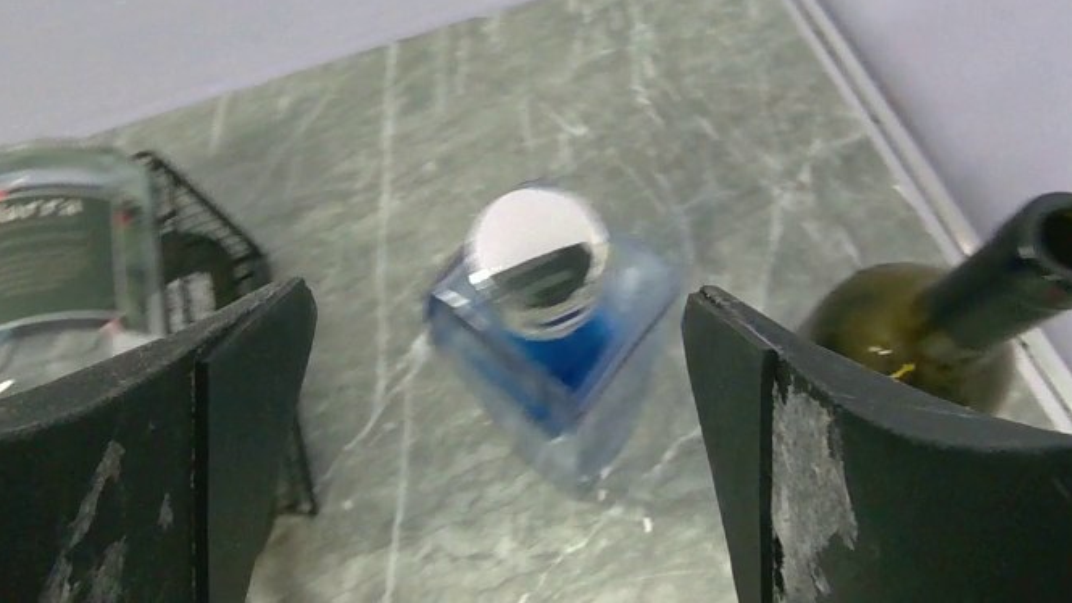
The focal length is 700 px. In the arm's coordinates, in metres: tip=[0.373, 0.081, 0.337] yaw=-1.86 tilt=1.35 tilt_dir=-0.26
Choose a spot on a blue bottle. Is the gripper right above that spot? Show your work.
Blue bottle: pixel (553, 295)
Going straight down, the gripper lands at: (521, 364)
Error right in the picture ≈ 0.011 m
Error up in the picture ≈ 0.008 m
Picture right, in the arm's axes = (cos(yaw), sin(yaw)) = (cos(-1.86), sin(-1.86)) = (-0.285, -0.958)
Picture up, in the arm's axes = (-sin(yaw), cos(yaw)) = (0.958, -0.285)
Move = error right × picture right + error up × picture up = 0.011 × (-0.285, -0.958) + 0.008 × (0.958, -0.285) = (0.005, -0.013) m
New position = tip + move = (0.373, 0.081) + (0.005, -0.013) = (0.378, 0.068) m
Distance to move = √(0.005² + (-0.013)²) = 0.014 m
Lined up (within 0.02 m)? 0.014 < 0.02, so yes
